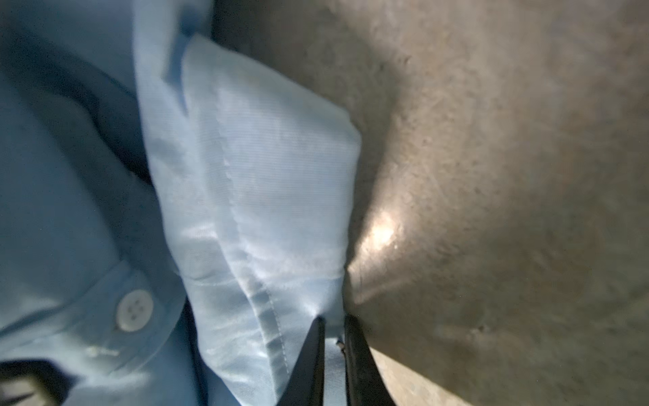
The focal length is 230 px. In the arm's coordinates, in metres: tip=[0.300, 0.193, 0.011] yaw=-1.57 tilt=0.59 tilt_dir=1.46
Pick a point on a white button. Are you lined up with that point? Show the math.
White button: pixel (136, 303)
Spot straight below the gripper: (330, 330)
Offset right in the picture ≈ -0.050 m
Offset up in the picture ≈ 0.022 m
Picture right, in the arm's axes = (cos(yaw), sin(yaw)) = (cos(-1.57), sin(-1.57)) = (0.001, -1.000)
Picture up, in the arm's axes = (-sin(yaw), cos(yaw)) = (1.000, 0.001)
Move = offset right * picture right + offset up * picture up = -0.050 * (0.001, -1.000) + 0.022 * (1.000, 0.001) = (0.022, 0.050) m
Goal = tip + move = (0.300, 0.193) + (0.022, 0.050) = (0.322, 0.243) m
Length of the move = sqrt(0.022^2 + 0.050^2) = 0.055 m
Lined up (within 0.02 m)? 0.055 >= 0.02, so no
